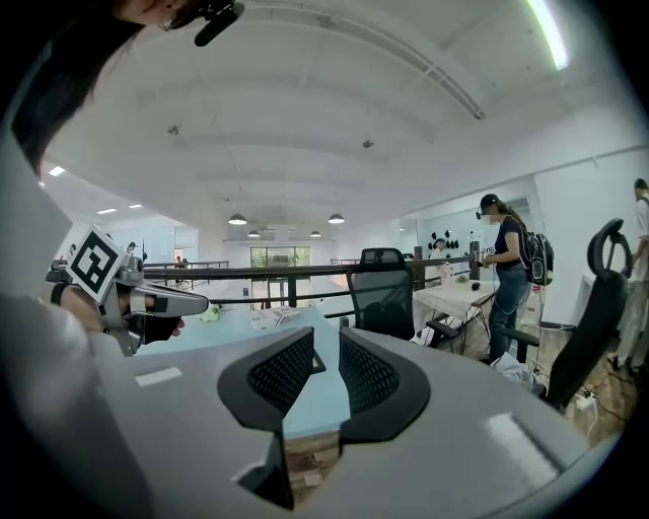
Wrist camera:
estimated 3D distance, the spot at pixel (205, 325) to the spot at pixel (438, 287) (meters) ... 1.83
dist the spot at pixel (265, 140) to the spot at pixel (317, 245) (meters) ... 4.88
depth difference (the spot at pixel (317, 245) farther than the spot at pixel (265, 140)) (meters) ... 4.24
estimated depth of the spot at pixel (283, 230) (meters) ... 6.72
